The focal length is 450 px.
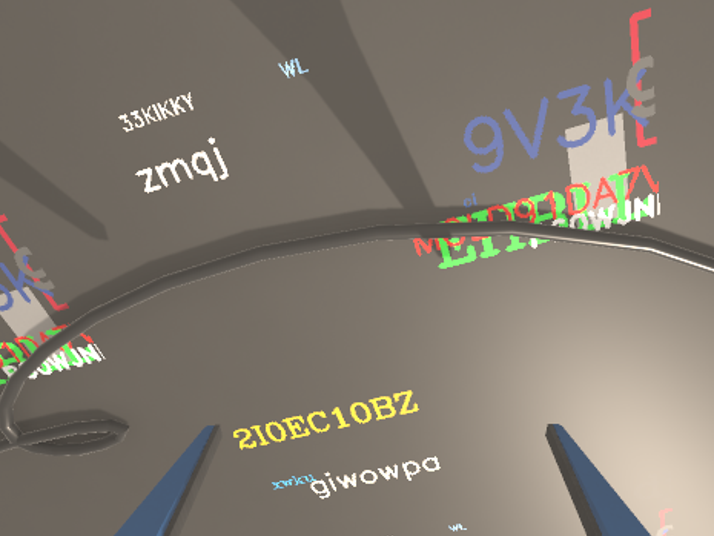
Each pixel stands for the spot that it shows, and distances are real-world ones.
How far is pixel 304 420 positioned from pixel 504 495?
0.082 meters

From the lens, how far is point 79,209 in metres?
0.133

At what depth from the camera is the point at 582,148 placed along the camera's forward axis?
0.367ft

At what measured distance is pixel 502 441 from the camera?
154mm

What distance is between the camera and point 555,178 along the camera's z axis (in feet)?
0.380

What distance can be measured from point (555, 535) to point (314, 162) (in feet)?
0.563

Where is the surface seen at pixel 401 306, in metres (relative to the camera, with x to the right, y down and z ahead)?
(0.014, 0.012, 0.136)

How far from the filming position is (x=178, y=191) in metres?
0.128

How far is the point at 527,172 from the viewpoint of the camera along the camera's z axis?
0.116m

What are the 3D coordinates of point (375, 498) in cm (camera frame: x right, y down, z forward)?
(0.8, 8.9, 17.1)

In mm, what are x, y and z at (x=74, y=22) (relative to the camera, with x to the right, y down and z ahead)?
(-65, -57, 113)

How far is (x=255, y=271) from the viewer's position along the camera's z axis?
13.5 cm

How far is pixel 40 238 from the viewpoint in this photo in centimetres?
13.8

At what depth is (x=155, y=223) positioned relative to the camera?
132mm
